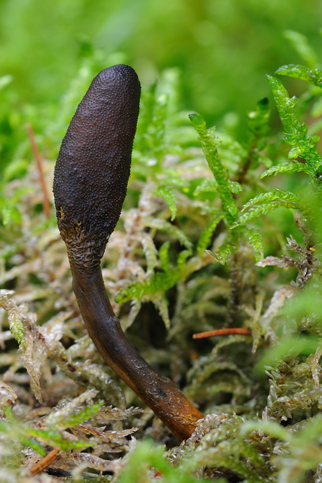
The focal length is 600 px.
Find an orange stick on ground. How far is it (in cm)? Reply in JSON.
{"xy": [39, 167], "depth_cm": 10.6}
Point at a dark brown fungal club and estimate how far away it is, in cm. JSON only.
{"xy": [96, 222], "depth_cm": 7.6}
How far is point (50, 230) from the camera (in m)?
0.10
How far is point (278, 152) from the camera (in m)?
0.10
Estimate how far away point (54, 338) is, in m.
0.08
